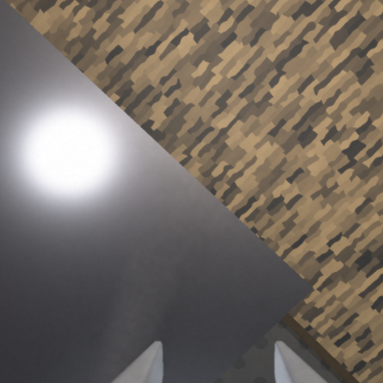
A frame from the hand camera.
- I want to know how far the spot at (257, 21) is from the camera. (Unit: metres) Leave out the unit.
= 1.078
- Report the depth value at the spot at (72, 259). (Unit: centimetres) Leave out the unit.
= 27.8
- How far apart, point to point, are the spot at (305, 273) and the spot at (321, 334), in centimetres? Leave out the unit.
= 16.2
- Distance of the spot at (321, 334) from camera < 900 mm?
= no
